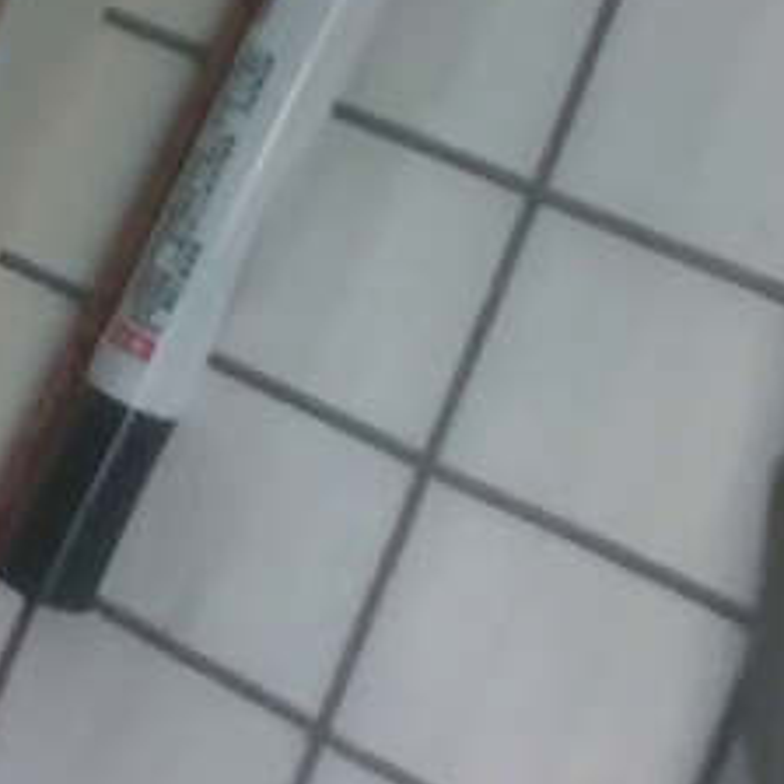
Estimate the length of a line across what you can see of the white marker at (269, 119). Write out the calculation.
Actual span ≈ 1.4 cm
Opposite edges: (218, 95), (312, 140)
Span in the image = √((312 - 218)² + (140 - 95)²) = 104 px
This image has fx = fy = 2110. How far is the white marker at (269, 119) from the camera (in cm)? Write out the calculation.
Depth = focal length · actual span / span in the image = 2110 · 1.4 / 104 = 28.4 cm
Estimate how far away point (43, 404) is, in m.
0.30
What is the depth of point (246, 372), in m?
0.30
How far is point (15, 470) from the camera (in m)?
0.30
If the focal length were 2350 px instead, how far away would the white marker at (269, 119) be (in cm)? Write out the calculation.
Depth = focal length · actual span / span in the image = 2350 · 1.4 / 104 = 31.6 cm
